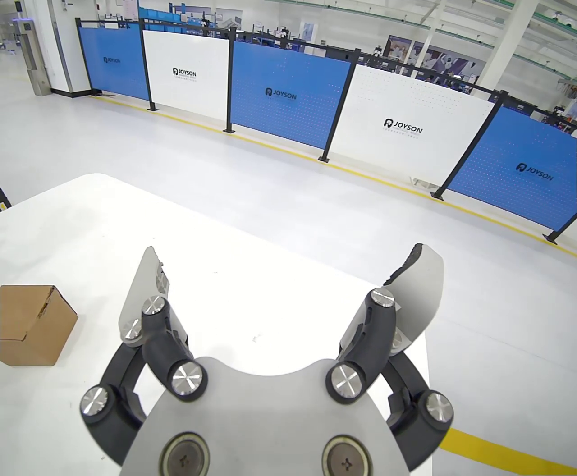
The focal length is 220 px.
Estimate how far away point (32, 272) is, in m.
0.406
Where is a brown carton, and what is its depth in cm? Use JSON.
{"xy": [37, 319], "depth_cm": 27.3}
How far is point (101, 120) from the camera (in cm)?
274.7
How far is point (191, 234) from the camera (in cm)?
53.4
